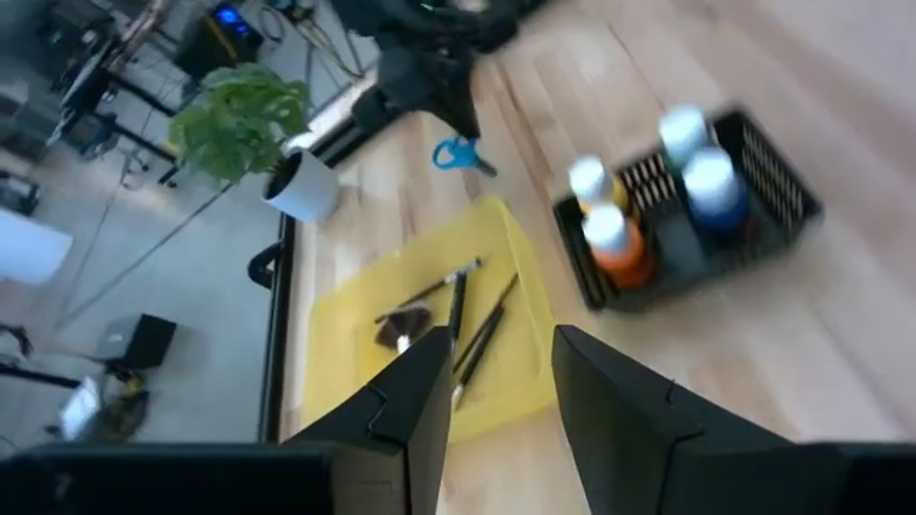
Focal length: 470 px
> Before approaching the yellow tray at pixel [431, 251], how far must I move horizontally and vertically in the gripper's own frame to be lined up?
1.7 inches to the left, 3.7 inches down
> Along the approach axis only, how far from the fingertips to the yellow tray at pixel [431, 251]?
13.6 inches
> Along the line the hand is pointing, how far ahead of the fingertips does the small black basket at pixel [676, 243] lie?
10.1 inches
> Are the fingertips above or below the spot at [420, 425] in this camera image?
above
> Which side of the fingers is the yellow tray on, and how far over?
1.7 inches to the left
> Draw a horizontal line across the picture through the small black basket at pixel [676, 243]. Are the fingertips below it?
yes
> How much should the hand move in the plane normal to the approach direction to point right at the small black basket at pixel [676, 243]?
6.3 inches to the right, 2.2 inches down
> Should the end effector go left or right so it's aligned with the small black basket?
right
